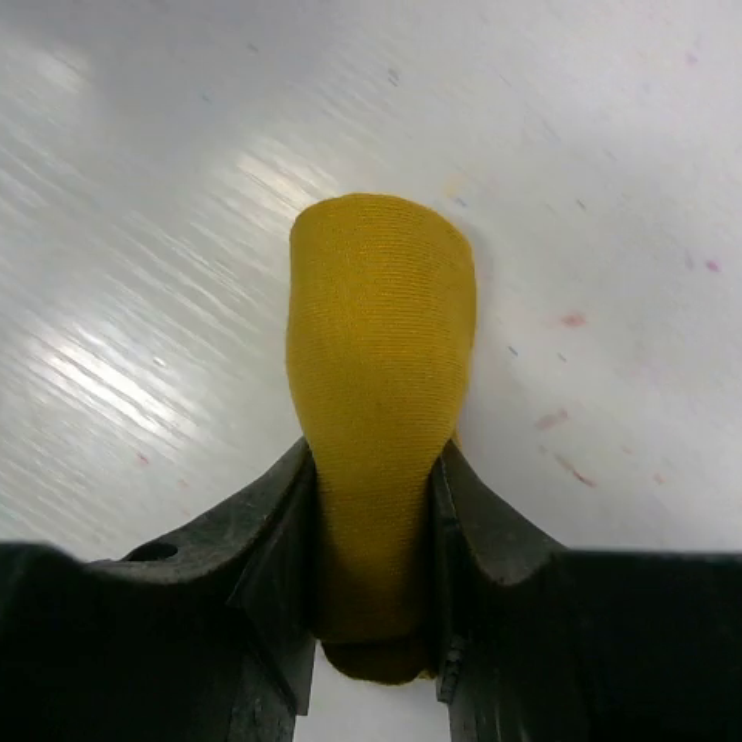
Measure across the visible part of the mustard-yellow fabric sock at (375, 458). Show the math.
Physical size ≈ 9.0 cm
Edges: (367, 677), (386, 196)
Size in the image = √((386 − 367)² + (677 − 196)²) = 481 px
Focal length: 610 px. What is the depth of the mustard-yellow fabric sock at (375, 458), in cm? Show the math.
Depth = focal length × physical size / size in the image = 610 × 9.0 / 481 = 11.4 cm
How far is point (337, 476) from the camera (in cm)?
11.0
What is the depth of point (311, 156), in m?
0.153
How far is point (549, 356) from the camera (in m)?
0.162
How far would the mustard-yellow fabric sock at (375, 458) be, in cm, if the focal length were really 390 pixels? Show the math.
Depth = focal length × physical size / size in the image = 390 × 9.0 / 481 = 7.3 cm
